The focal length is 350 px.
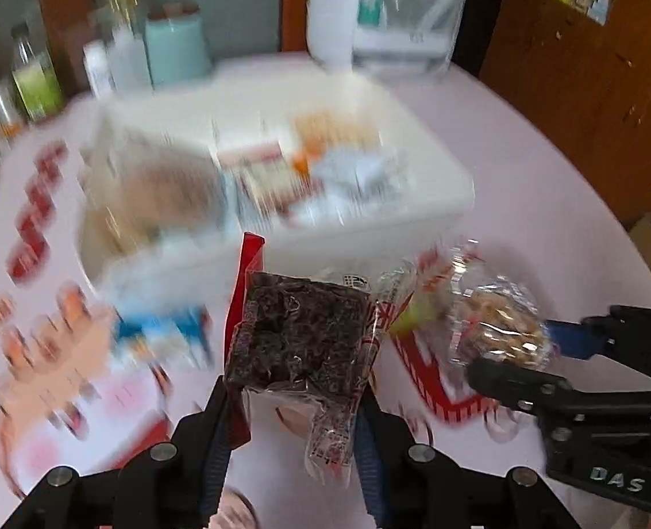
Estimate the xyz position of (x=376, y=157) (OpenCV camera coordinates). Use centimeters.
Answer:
(4.4, -9.1, 29.0)

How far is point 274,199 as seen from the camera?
29.1 centimetres

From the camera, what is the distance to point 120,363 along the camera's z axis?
0.754ft

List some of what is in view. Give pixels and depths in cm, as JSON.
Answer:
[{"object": "dark snack", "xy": [300, 333], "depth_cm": 10.3}, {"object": "blue packet", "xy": [159, 333], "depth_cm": 23.2}]

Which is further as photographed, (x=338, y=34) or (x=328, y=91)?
(x=338, y=34)

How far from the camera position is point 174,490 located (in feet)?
0.198

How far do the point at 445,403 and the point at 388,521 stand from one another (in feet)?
0.705

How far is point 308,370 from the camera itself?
0.322ft

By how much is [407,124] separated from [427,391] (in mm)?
256

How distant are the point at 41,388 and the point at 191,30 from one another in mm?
523

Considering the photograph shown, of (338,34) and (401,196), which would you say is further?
(338,34)

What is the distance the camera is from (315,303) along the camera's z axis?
0.107m

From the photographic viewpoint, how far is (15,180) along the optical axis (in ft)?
1.150

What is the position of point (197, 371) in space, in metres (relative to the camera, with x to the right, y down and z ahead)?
(-0.094, 0.079, 0.243)

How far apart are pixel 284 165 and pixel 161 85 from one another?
351mm

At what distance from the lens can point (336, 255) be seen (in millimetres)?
274

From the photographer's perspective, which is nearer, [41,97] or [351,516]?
[351,516]

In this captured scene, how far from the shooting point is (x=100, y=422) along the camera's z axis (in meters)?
0.205
